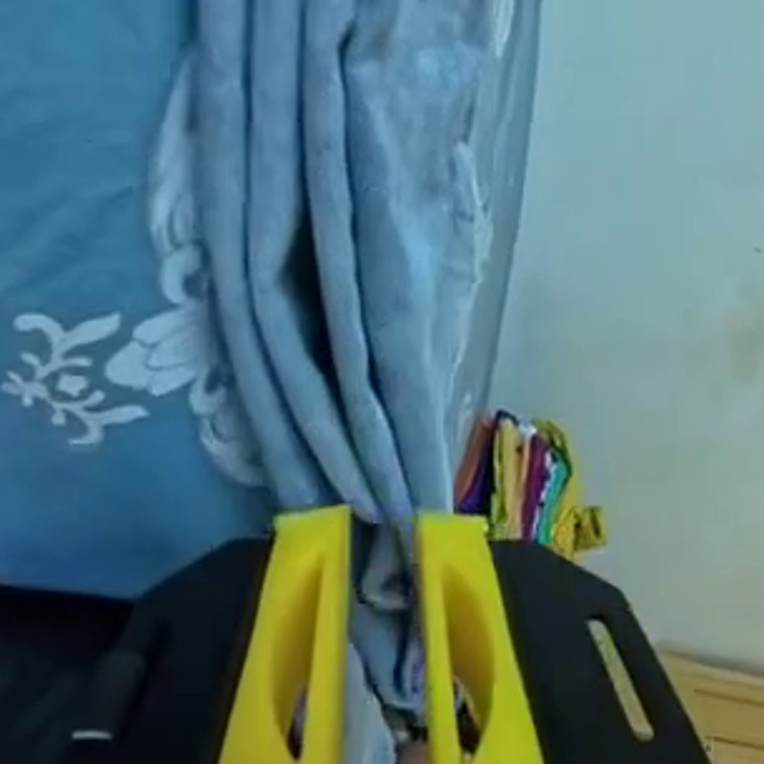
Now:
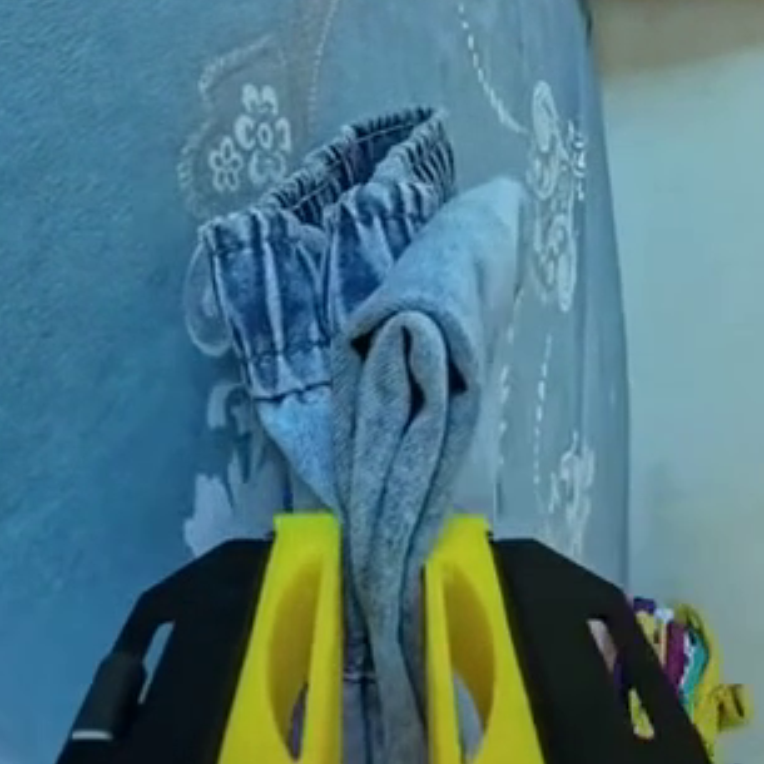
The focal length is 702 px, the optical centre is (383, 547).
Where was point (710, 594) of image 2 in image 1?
[573, 415]
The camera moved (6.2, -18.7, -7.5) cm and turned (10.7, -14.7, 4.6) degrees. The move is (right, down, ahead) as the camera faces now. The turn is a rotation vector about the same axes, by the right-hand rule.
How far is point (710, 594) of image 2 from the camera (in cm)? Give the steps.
Same point in image 1: (573, 415)
Lens distortion: too large to triangulate
Depth ~ 178.0 cm
